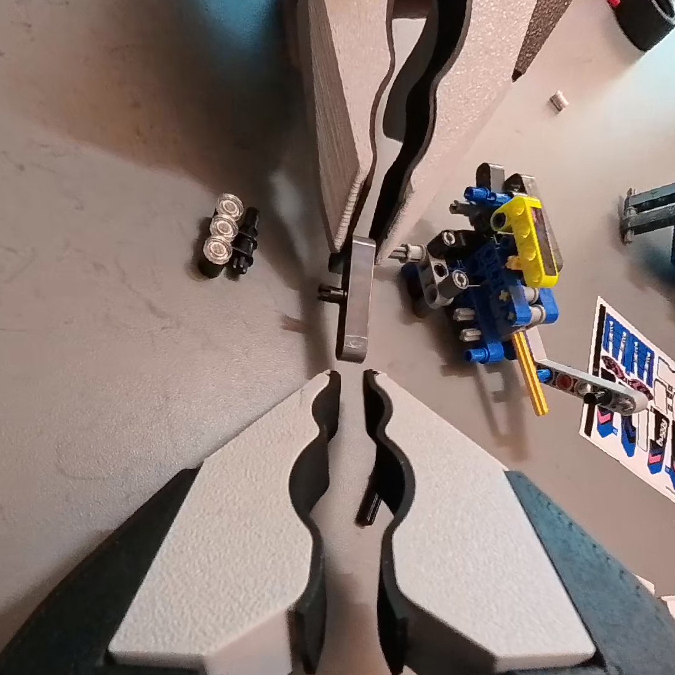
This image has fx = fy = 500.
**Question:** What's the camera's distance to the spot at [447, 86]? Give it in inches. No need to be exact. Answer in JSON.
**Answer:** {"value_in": 6}

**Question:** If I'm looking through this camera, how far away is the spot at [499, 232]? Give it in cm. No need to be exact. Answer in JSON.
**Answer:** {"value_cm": 19}

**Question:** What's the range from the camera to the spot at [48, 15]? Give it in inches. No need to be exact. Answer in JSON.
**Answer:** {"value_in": 7}

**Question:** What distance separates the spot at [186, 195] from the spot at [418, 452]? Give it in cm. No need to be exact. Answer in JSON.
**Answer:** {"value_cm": 12}

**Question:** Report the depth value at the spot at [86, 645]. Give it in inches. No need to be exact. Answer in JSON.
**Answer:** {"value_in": 2}

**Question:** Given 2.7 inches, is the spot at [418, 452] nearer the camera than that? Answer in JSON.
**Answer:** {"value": false}

